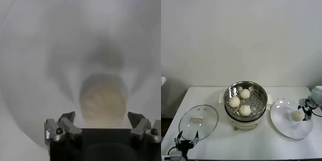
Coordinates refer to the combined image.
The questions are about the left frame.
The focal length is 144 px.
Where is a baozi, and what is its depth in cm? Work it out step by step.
Location: (103, 101)
Edges: (81, 105), (125, 105)
Size in the image = 125 - 81 = 44 px
Physical size ≈ 8.1 cm
Depth = focal length · physical size / size in the image = 144 · 8.1 / 44 = 26.5 cm
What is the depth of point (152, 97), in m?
0.262
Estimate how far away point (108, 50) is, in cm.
24.9
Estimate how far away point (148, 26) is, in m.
0.248
